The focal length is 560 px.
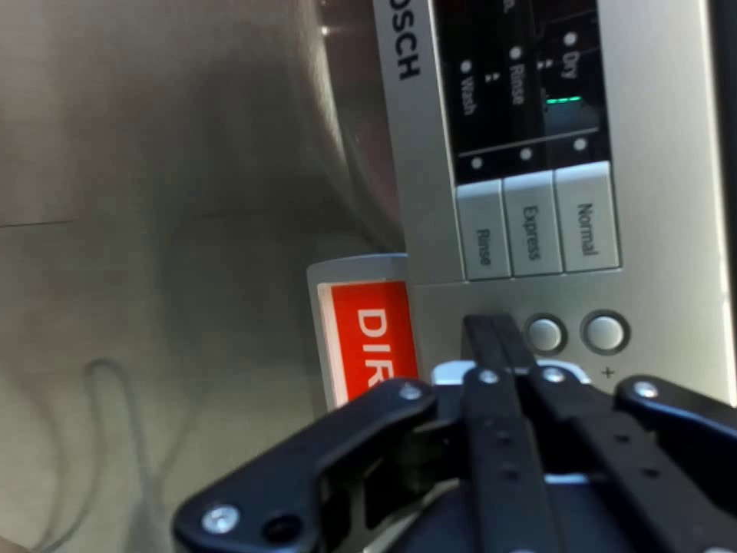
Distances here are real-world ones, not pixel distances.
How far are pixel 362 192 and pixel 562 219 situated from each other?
84 mm

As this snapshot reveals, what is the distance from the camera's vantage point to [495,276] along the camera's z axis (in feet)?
0.584

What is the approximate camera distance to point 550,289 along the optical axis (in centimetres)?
16.9

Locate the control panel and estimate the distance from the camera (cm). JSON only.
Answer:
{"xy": [662, 230], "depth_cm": 15.3}

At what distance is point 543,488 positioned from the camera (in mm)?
84

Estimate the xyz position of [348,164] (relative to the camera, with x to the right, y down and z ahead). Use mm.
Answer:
(-8, -45, 227)

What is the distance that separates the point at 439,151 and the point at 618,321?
76 millimetres

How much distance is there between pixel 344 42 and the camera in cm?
22.1

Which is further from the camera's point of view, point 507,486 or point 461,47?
point 461,47

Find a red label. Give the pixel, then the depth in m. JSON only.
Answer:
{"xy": [374, 338], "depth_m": 0.223}

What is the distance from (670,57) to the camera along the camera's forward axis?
0.477ft

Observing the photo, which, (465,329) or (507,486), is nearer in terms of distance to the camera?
(507,486)

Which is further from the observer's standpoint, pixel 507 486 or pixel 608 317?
pixel 608 317

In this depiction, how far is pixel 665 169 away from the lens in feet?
0.492

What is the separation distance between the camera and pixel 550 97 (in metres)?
0.164

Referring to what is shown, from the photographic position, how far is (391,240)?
21.6 cm

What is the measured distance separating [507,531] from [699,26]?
5.37 inches

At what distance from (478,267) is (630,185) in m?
0.051

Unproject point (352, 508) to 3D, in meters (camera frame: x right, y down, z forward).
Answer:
(-0.003, 0.042, 0.103)
